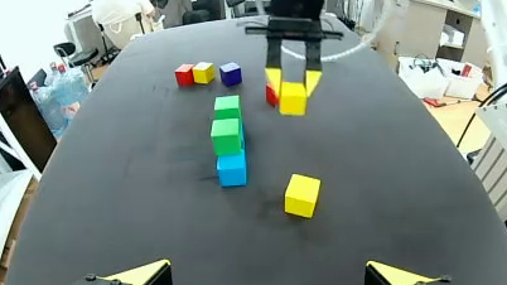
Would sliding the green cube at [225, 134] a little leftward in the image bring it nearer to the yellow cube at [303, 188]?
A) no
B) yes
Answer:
A
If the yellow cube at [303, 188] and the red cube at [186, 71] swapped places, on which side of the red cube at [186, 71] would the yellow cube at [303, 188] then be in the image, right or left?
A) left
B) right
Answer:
A
